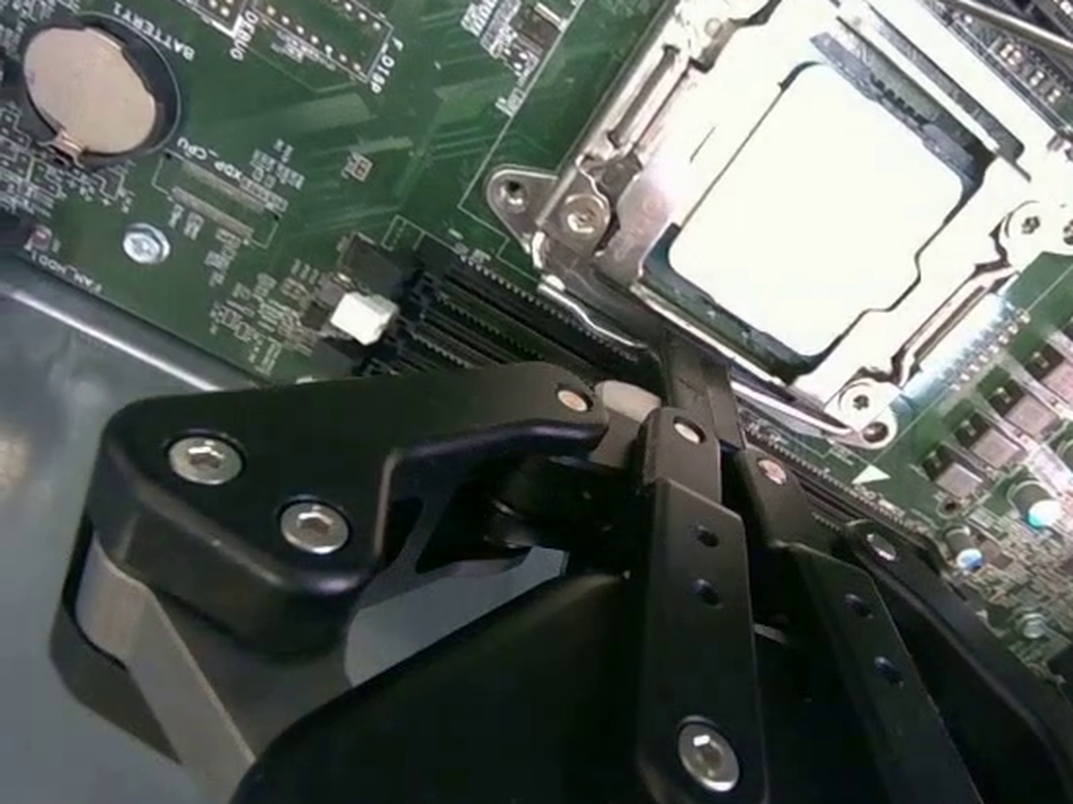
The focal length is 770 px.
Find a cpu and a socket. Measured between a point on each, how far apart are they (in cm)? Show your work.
Cpu: at (820, 200), depth: about 13.9 cm
Socket: at (586, 207), depth: about 14.1 cm
Gap in the image plane: about 4.2 cm
Depth gap = 14.1 - 13.9 = 0.2 cm
Distance = sqrt(gap in the image plane^2 + depth gap^2) = sqrt(4.2^2 + 0.2^2) = 4.2 cm
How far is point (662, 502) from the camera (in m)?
0.10
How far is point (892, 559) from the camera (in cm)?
11.7
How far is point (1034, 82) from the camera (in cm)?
13.7
